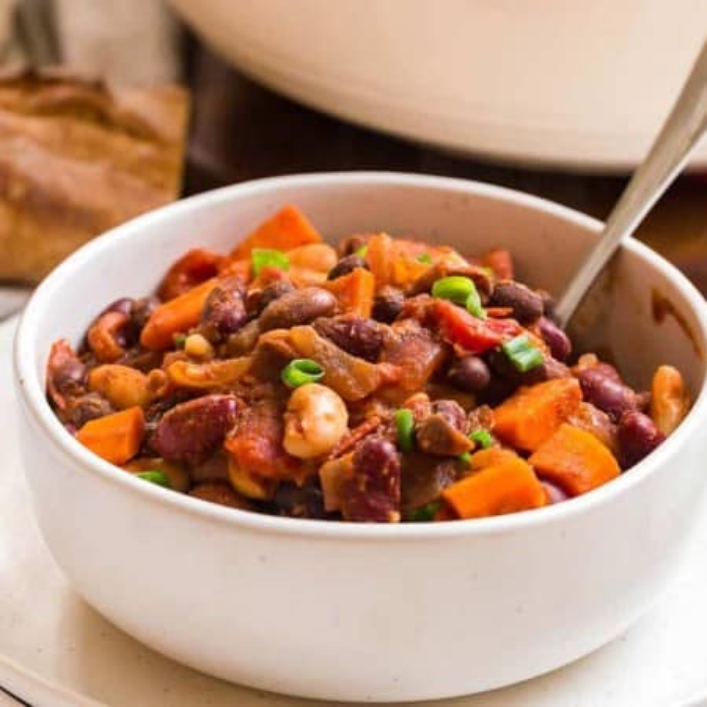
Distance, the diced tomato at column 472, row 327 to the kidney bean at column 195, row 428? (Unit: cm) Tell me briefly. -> Close to 6.0 centimeters.
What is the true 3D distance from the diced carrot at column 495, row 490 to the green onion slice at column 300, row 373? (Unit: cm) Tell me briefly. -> Straight line: 4.7 centimeters.
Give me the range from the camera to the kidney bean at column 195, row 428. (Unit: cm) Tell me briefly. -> Approximately 40.7 centimeters.
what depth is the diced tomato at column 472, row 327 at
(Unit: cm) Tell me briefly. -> The camera is 42.4 centimeters from the diced tomato at column 472, row 327.
